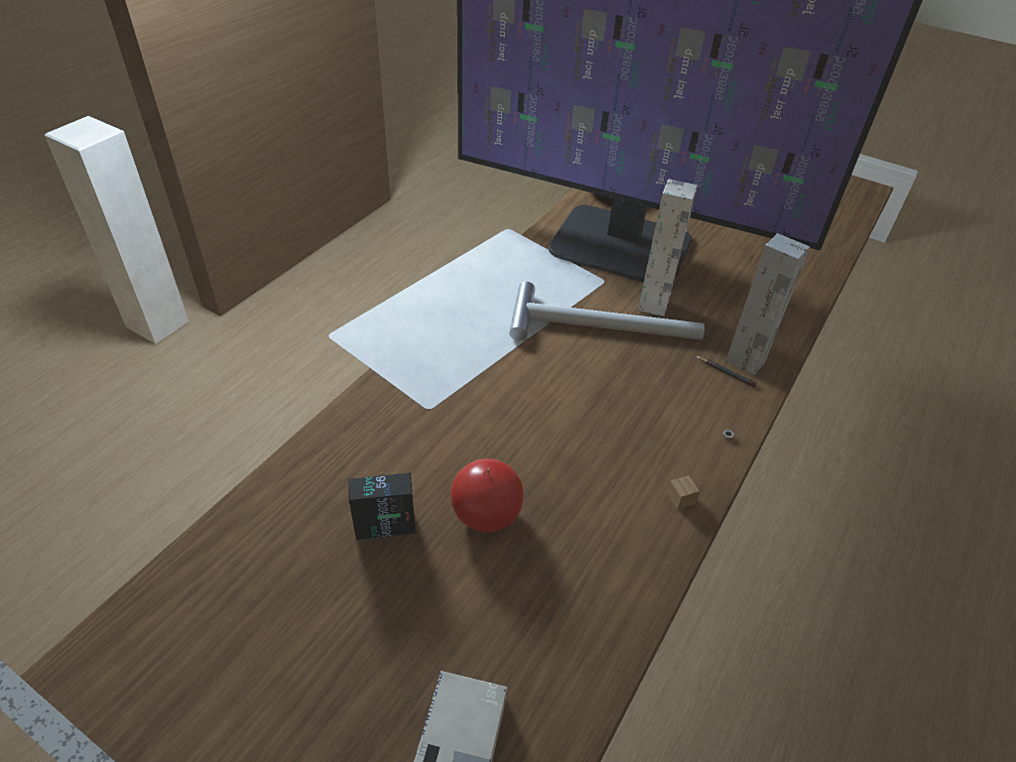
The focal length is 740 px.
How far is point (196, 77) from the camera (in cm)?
184.7
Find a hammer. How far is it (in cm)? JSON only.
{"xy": [593, 318], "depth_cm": 111.3}
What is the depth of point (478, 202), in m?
2.769
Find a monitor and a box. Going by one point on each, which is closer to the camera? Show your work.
Monitor: pixel (677, 108), depth ≈ 109.0 cm
Box: pixel (767, 303), depth ≈ 99.0 cm
Depths: 99.0 < 109.0
Closer: box
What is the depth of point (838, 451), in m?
1.976
